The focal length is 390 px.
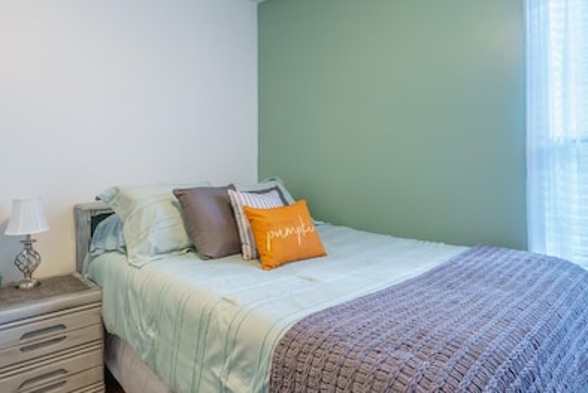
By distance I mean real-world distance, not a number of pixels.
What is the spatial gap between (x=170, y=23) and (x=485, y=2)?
203 cm

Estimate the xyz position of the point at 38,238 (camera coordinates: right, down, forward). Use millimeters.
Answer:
(-1506, 243, 2179)

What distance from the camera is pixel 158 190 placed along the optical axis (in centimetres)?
226

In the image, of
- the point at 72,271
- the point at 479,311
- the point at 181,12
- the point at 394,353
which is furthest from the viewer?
the point at 181,12

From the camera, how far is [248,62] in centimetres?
331

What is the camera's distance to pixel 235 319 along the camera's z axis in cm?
134

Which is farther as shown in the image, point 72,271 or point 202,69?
point 202,69

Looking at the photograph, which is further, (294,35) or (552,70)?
(294,35)

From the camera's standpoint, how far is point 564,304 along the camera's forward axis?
1506 mm

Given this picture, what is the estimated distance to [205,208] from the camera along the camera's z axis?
2128mm

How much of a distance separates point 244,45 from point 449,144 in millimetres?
1883

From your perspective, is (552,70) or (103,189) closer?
(552,70)

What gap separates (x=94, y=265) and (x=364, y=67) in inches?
83.5

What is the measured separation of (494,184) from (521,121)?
0.35m

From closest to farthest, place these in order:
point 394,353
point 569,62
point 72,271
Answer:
point 394,353
point 569,62
point 72,271

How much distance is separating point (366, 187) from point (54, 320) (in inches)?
78.9

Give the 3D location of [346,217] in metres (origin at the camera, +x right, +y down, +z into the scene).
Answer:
(0.36, 0.14, 2.91)

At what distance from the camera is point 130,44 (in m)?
2.50

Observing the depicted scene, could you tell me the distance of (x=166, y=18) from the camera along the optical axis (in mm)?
2685

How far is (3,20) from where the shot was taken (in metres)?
1.93

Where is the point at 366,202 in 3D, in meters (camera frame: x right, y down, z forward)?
(0.48, 0.03, 2.79)

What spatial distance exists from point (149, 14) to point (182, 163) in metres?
1.09

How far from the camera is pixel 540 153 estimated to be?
2.07 metres
